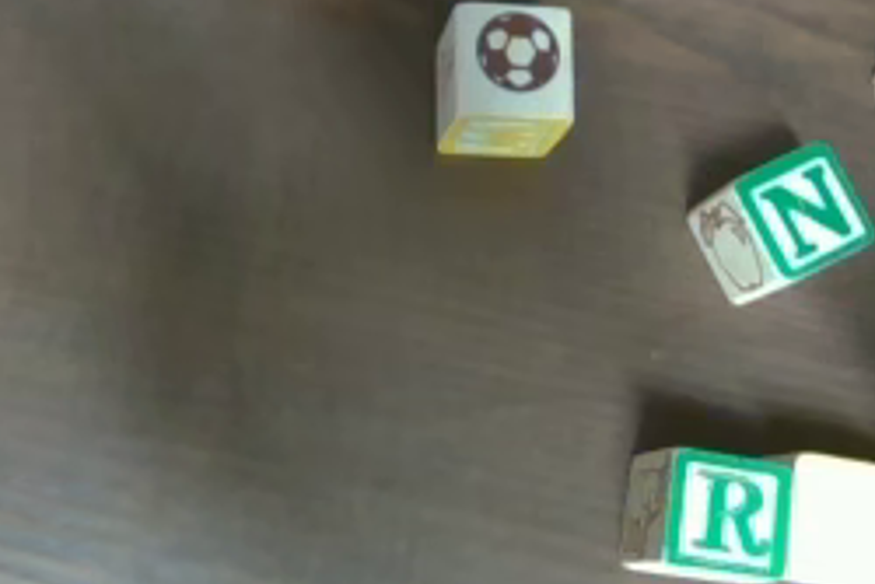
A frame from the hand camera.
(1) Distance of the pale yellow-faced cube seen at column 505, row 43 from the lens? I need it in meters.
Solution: 0.283
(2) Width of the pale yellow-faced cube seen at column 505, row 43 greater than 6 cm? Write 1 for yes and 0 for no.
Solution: 0
